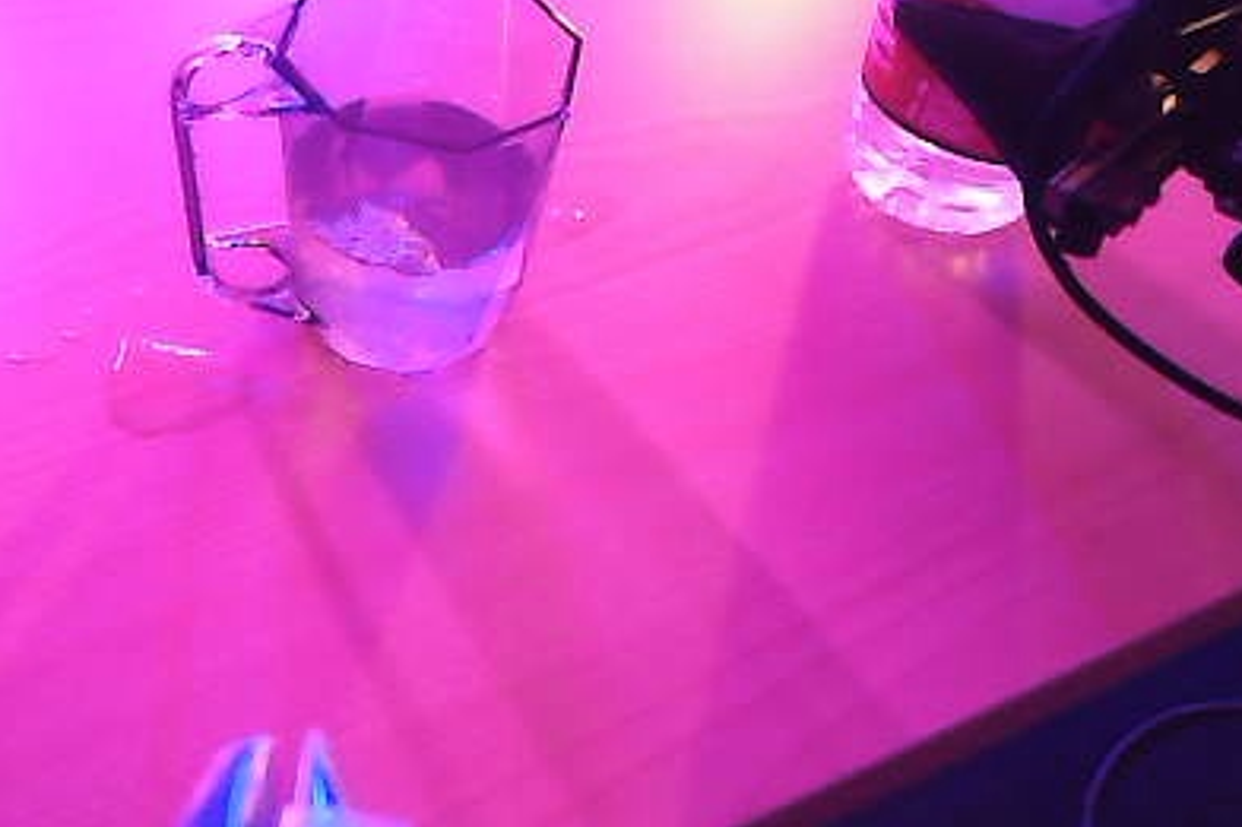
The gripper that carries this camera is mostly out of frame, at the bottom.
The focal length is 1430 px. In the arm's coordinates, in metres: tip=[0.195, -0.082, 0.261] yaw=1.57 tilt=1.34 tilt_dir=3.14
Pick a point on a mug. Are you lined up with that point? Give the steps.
Mug: pixel (413, 80)
Where the gripper would land if it went straight down: below the image
Error right in the image ~ 0.010 m
Error up in the image ~ 0.295 m
Image right, in the arm's axes = (cos(yaw), sin(yaw)) = (cos(1.57), sin(1.57)) = (0.001, 1.000)
Image up, in the arm's axes = (-sin(yaw), cos(yaw)) = (-1.000, 0.001)
Move = error right * image right + error up * image up = 0.010 * (0.001, 1.000) + 0.295 * (-1.000, 0.001) = (-0.295, 0.010) m
Target = tip + move = (0.195, -0.082) + (-0.295, 0.010) = (-0.100, -0.072) m
Length of the move = sqrt((-0.295)**2 + 0.010**2) = 0.295 m
Lined up (within 0.02 m)? 0.295 >= 0.02, so no
